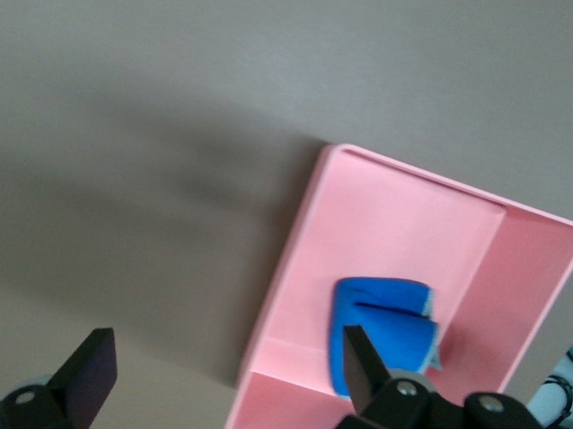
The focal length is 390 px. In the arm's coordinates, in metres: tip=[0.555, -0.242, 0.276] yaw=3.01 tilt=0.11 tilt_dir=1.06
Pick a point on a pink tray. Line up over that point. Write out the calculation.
Pink tray: at (378, 216)
Where the gripper would land: (253, 190)
Gap right in the picture ≈ 0.141 m
Gap up in the picture ≈ -0.030 m
Picture right, in the arm's axes = (cos(yaw), sin(yaw)) = (cos(3.01), sin(3.01)) = (-0.991, 0.131)
Picture up, in the arm's axes = (-sin(yaw), cos(yaw)) = (-0.131, -0.991)
Move = gap right × picture right + gap up × picture up = 0.141 × (-0.991, 0.131) + (-0.030) × (-0.131, -0.991) = (-0.136, 0.048) m
Target = tip + move = (0.555, -0.242) + (-0.136, 0.048) = (0.419, -0.194) m
Distance to move = √((-0.136)² + 0.048²) = 0.144 m
Lined up before the move (within 0.02 m)? 0.144 ≥ 0.02, so no
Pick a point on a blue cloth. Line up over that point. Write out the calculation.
Blue cloth: at (391, 308)
Where the gripper would land: (253, 190)
Gap right in the picture ≈ 0.159 m
Gap up in the picture ≈ -0.135 m
Picture right, in the arm's axes = (cos(yaw), sin(yaw)) = (cos(3.01), sin(3.01)) = (-0.991, 0.131)
Picture up, in the arm's axes = (-sin(yaw), cos(yaw)) = (-0.131, -0.991)
Move = gap right × picture right + gap up × picture up = 0.159 × (-0.991, 0.131) + (-0.135) × (-0.131, -0.991) = (-0.140, 0.155) m
Target = tip + move = (0.555, -0.242) + (-0.140, 0.155) = (0.415, -0.087) m
Distance to move = √((-0.140)² + 0.155²) = 0.209 m
Lined up before the move (within 0.02 m)? 0.209 ≥ 0.02, so no
